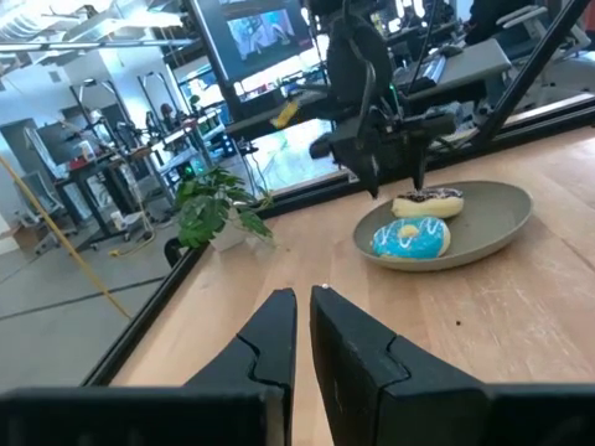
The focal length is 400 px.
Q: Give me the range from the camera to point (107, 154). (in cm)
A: 385.2 centimetres
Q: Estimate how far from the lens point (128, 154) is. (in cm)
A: 389.9 centimetres
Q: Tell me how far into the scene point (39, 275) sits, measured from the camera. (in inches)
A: 149.5 inches
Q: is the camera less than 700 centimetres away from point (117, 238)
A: yes
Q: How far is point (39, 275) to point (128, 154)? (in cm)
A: 152.3 centimetres
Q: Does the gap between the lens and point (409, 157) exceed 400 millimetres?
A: yes
